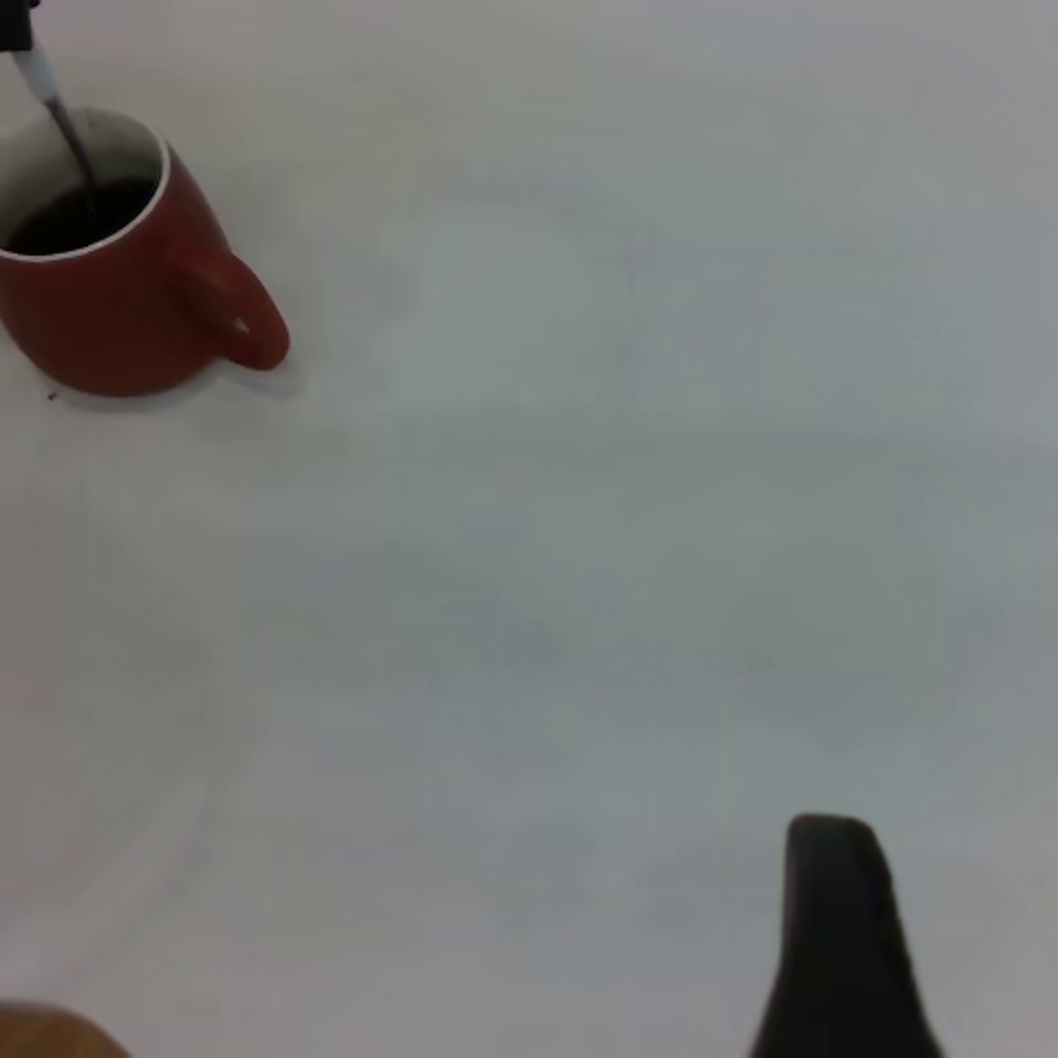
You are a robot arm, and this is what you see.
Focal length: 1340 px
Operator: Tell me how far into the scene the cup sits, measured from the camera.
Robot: Roughly 51 cm
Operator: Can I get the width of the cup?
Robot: Roughly 10 cm
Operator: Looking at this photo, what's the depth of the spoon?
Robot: Roughly 55 cm
